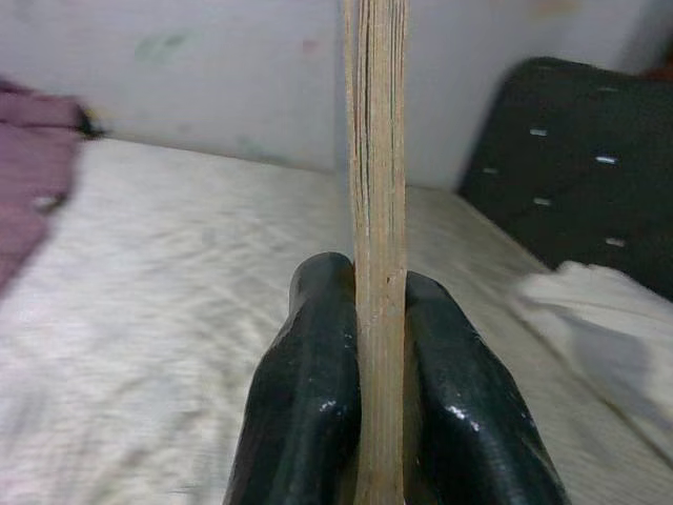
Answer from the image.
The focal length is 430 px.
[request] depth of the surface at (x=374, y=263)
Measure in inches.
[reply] 2.8 in.
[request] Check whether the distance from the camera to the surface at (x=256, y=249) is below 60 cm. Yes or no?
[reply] No.
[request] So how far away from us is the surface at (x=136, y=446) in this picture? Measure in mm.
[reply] 493 mm.
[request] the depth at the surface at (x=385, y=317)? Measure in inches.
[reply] 2.8 in.
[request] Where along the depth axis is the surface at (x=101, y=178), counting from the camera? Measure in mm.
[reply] 1029 mm.
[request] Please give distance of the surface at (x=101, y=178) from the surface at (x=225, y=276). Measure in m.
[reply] 0.470 m.
